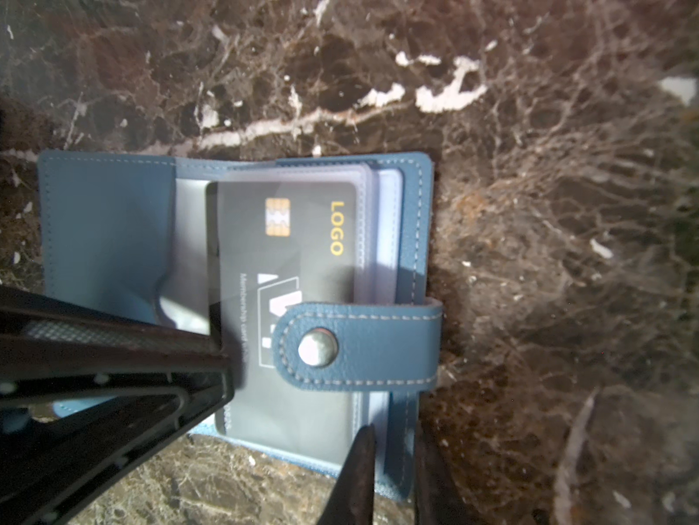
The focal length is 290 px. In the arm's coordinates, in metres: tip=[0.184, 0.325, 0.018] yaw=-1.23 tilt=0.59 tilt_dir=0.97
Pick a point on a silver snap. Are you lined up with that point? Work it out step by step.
Silver snap: at (317, 347)
Going straight down, the gripper lands at: (389, 440)
Gap right in the image ~ -0.009 m
Gap up in the image ~ 0.033 m
Image right, in the arm's axes = (cos(yaw), sin(yaw)) = (cos(-1.23), sin(-1.23)) = (0.334, -0.942)
Image up, in the arm's axes = (-sin(yaw), cos(yaw)) = (0.942, 0.334)
Move = gap right * image right + gap up * image up = -0.009 * (0.334, -0.942) + 0.033 * (0.942, 0.334) = (0.028, 0.019) m
New position = tip + move = (0.184, 0.325) + (0.028, 0.019) = (0.212, 0.344) m
Length of the move = sqrt(0.028**2 + 0.019**2) = 0.034 m
Lined up (within 0.02 m)? 0.034 >= 0.02, so no
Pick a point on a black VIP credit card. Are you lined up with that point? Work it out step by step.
Black VIP credit card: at (282, 232)
Going straight down, the gripper lands at: (389, 440)
Gap right in the image ~ -0.033 m
Gap up in the image ~ 0.063 m
Image right, in the arm's axes = (cos(yaw), sin(yaw)) = (cos(-1.23), sin(-1.23)) = (0.334, -0.942)
Image up, in the arm's axes = (-sin(yaw), cos(yaw)) = (0.942, 0.334)
Move = gap right * image right + gap up * image up = -0.033 * (0.334, -0.942) + 0.063 * (0.942, 0.334) = (0.048, 0.052) m
New position = tip + move = (0.184, 0.325) + (0.048, 0.052) = (0.232, 0.377) m
Length of the move = sqrt(0.048**2 + 0.052**2) = 0.071 m
Lined up (within 0.02 m)? 0.071 >= 0.02, so no
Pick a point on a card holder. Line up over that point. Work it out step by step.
Card holder: at (107, 195)
Going straight down, the gripper lands at: (389, 440)
Gap right in the image ~ -0.120 m
Gap up in the image ~ 0.082 m
Image right, in the arm's axes = (cos(yaw), sin(yaw)) = (cos(-1.23), sin(-1.23)) = (0.334, -0.942)
Image up, in the arm's axes = (-sin(yaw), cos(yaw)) = (0.942, 0.334)
Move = gap right * image right + gap up * image up = -0.120 * (0.334, -0.942) + 0.082 * (0.942, 0.334) = (0.037, 0.140) m
New position = tip + move = (0.184, 0.325) + (0.037, 0.140) = (0.221, 0.465) m
Length of the move = sqrt(0.037**2 + 0.140**2) = 0.145 m
Lined up already (within 0.02 m)? 0.145 >= 0.02, so no
